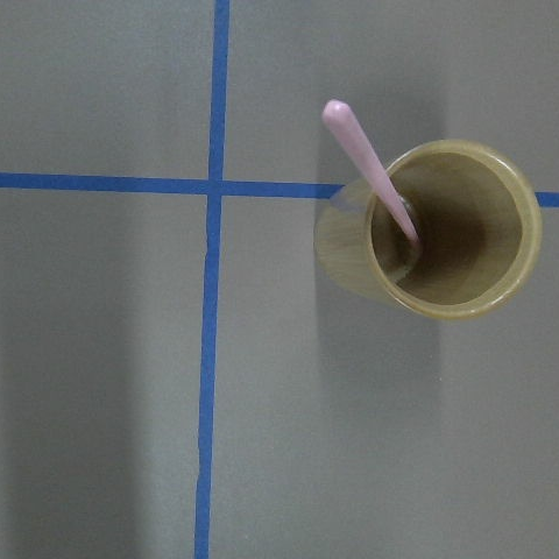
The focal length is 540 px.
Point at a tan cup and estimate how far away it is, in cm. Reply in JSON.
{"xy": [472, 206], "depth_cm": 28.5}
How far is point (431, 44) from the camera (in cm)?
36.2
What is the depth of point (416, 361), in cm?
37.3
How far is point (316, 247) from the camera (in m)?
0.361
